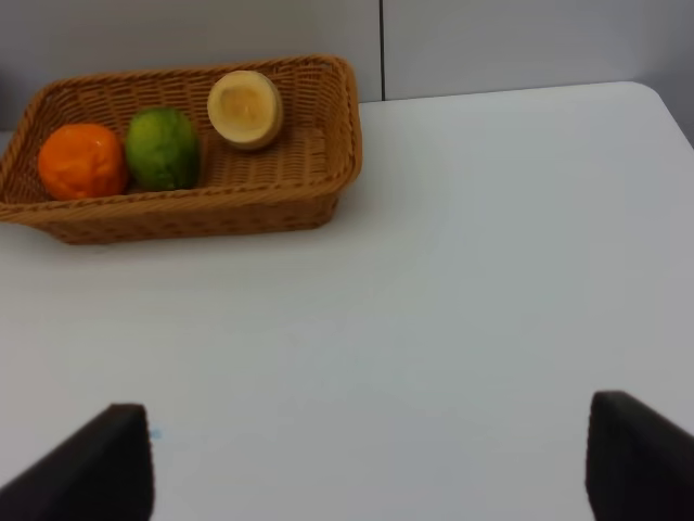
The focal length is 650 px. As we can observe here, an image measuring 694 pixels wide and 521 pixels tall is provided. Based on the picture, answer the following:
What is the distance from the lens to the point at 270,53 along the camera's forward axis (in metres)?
0.622

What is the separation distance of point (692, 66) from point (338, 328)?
17.98 inches

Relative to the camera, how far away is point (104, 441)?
10.1 cm

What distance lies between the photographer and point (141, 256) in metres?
0.543

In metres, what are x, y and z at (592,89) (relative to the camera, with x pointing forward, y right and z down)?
(0.663, 0.248, -0.177)

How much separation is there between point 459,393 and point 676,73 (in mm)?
436

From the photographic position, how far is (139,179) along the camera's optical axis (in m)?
0.549

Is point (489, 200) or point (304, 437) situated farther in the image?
point (489, 200)

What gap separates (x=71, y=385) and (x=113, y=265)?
0.116 metres

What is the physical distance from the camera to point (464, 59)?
2.086ft

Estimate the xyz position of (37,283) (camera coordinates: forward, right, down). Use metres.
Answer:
(0.529, -0.247, 0.015)

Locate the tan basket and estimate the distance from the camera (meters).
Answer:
(326,142), 0.607 meters

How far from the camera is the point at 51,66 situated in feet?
2.052

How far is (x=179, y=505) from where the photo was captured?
39.2cm

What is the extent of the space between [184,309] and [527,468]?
26.9cm

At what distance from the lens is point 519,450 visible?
39.9 centimetres

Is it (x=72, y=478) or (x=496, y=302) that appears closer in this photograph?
(x=72, y=478)

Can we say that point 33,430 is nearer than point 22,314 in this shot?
Yes
